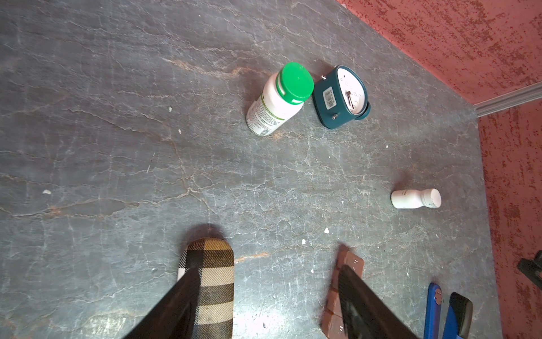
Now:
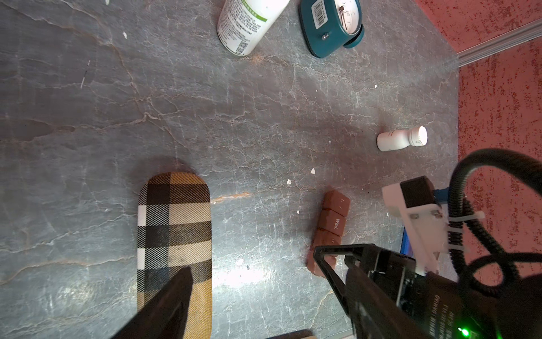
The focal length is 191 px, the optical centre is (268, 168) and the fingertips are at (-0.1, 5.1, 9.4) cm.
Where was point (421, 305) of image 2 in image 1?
out of view
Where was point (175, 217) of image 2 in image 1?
[206, 280]
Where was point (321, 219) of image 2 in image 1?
[335, 279]
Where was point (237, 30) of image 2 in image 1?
[261, 123]
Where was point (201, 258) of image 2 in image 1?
[224, 318]
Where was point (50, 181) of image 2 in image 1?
[118, 245]
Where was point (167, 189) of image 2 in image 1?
[202, 255]
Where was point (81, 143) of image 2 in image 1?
[142, 215]
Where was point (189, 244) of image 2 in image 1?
[215, 305]
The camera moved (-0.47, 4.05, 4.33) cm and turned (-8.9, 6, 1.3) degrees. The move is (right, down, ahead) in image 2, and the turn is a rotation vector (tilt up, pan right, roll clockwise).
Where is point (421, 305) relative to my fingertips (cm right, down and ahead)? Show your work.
Same point in image 1: out of view, so can't triangulate
Depth ≈ 16.4 cm
Right of the camera ≈ 13.1 cm
Down from the camera ≈ 11.0 cm
Offset = (right, down, depth) - fingertips = (13.1, 11.0, 16.4) - (-0.1, 5.1, 9.4) = (13.2, 5.9, 7.0) cm
Would the fingertips close on that exact spot? no
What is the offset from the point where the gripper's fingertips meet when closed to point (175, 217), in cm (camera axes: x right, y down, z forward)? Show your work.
Same point in image 1: (206, 280)
Lens distortion: small, but non-square pixels can throw off triangulation
Depth ≈ 16.5 cm
Right of the camera ≈ -8.1 cm
Down from the camera ≈ 4.0 cm
Offset = (right, down, depth) - fingertips = (-8.1, 4.0, 16.5) - (-0.1, 5.1, 9.4) = (-8.0, -1.1, 7.1) cm
Would the fingertips close on that exact spot? no
